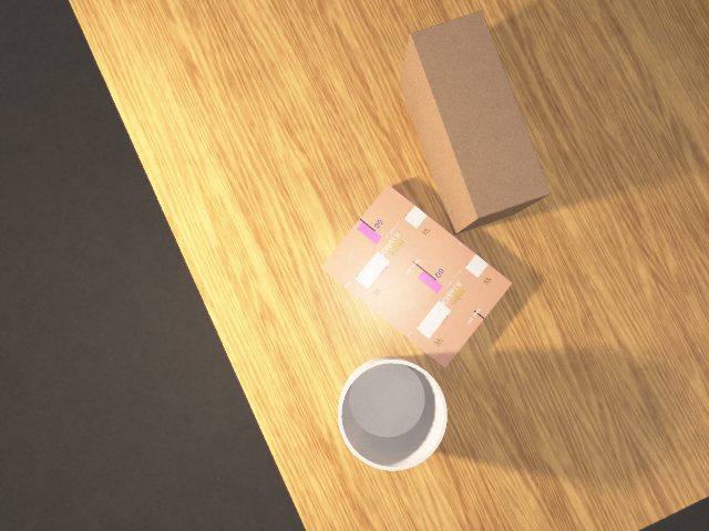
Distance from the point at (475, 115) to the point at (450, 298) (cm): 22.3
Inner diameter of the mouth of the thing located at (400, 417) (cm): 10.9
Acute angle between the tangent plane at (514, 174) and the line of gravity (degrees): 90
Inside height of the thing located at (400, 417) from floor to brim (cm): 9.8
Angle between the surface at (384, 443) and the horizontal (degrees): 82
